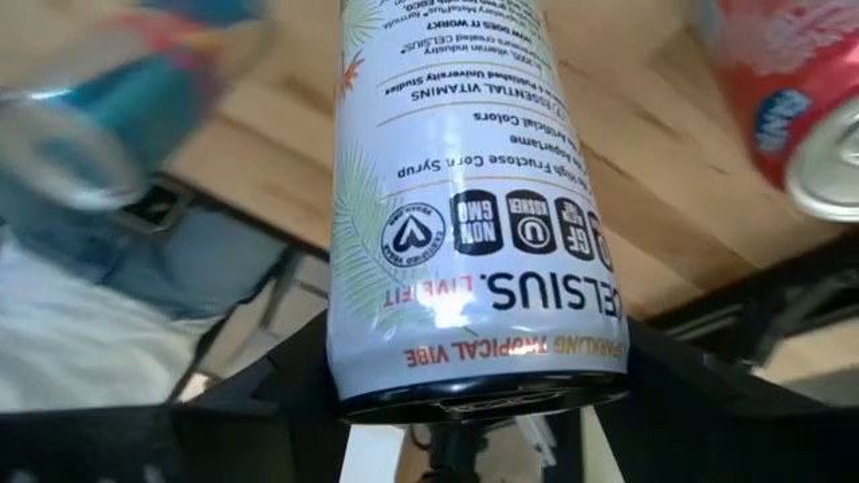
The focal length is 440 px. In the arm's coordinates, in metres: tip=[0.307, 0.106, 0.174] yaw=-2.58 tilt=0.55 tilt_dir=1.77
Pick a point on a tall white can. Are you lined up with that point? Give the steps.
Tall white can: pixel (462, 201)
Where the gripper would land: (534, 15)
Offset right in the image ≈ -0.005 m
Offset up in the image ≈ 0.046 m, ignoring height (the point only appears below the landing spot because of the viewpoint)
Image right, in the arm's axes = (cos(yaw), sin(yaw)) = (cos(-2.58), sin(-2.58)) = (-0.846, -0.533)
Image up, in the arm's axes = (-sin(yaw), cos(yaw)) = (0.533, -0.846)
Move = offset right × image right + offset up × image up = -0.005 × (-0.846, -0.533) + 0.046 × (0.533, -0.846) = (0.029, -0.036) m
New position = tip + move = (0.307, 0.106) + (0.029, -0.036) = (0.336, 0.070) m
Distance to move = √(0.029² + (-0.036)²) = 0.046 m
Lined up (within 0.02 m)? 0.046 ≥ 0.02, so no
